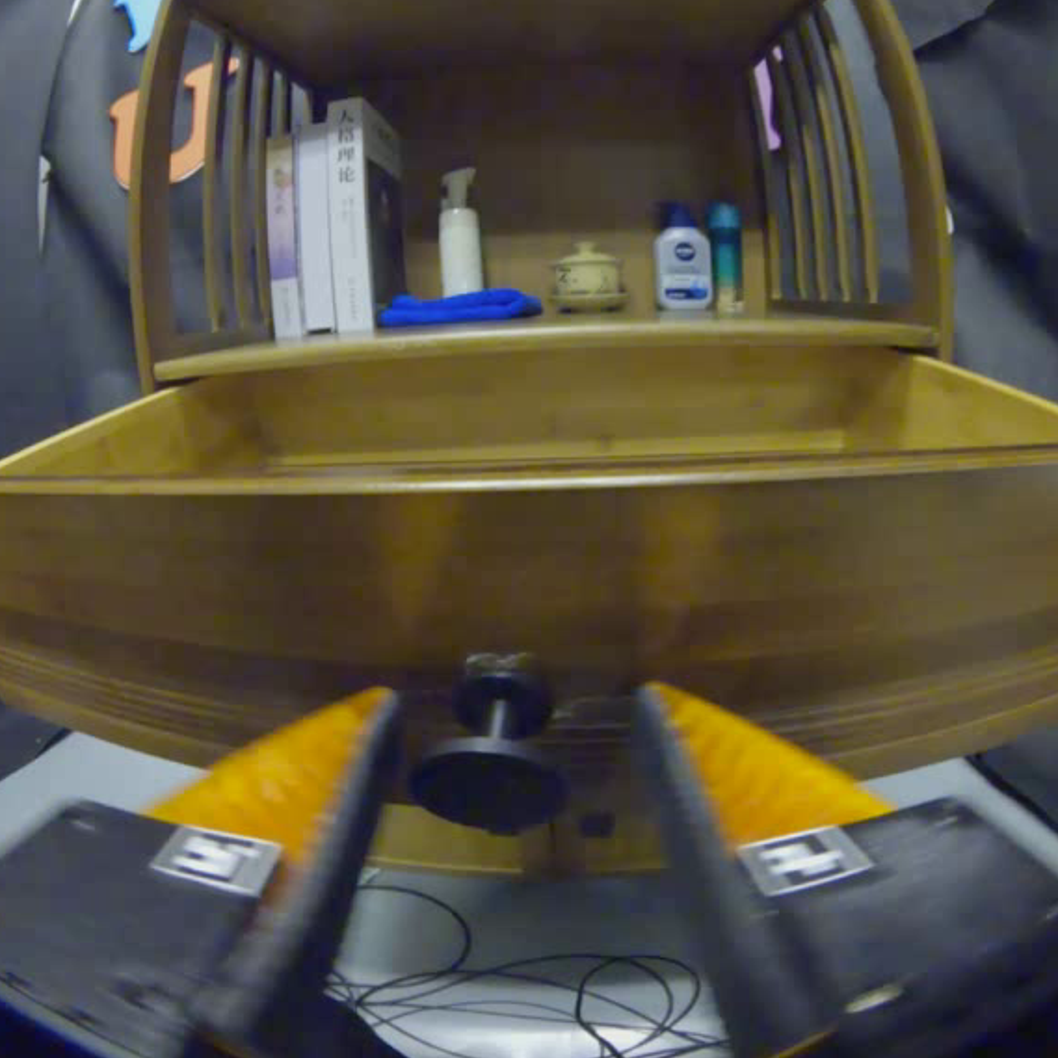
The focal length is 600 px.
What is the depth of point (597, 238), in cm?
63.0
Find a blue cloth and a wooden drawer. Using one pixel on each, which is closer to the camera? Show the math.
Blue cloth: at (456, 309), depth ≈ 53.7 cm
Wooden drawer: at (547, 566), depth ≈ 13.7 cm
Depths: 13.7 < 53.7
Closer to the camera: wooden drawer
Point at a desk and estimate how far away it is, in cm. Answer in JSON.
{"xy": [547, 335], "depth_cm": 33.9}
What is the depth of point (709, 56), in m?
0.51
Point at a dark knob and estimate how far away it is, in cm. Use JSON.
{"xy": [493, 750], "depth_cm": 11.1}
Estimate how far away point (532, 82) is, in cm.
56.5
